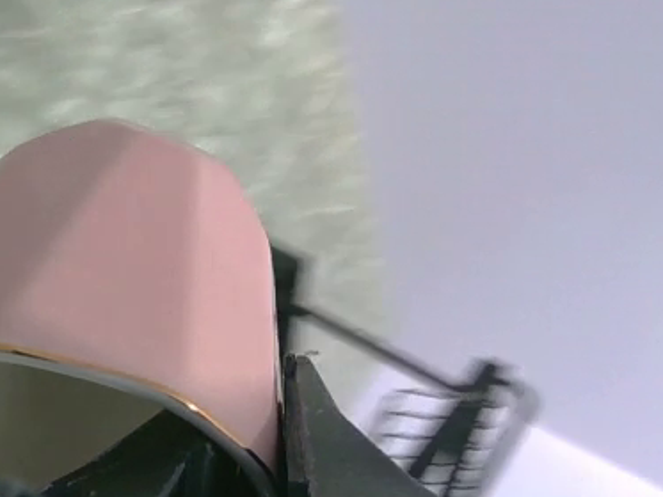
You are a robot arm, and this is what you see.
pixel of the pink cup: 102,279
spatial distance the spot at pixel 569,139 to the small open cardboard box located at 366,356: Not in the image.
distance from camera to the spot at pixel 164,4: 430 mm.
